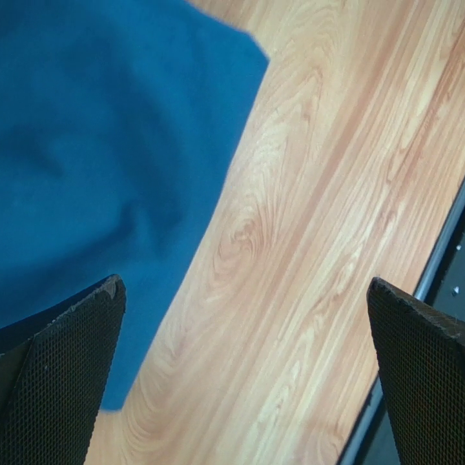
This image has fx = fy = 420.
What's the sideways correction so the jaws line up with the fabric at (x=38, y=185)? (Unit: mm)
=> left by 101
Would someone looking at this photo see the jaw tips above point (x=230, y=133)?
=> no
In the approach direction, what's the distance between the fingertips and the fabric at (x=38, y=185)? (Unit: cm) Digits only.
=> 6.7
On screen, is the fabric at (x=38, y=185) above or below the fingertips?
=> above
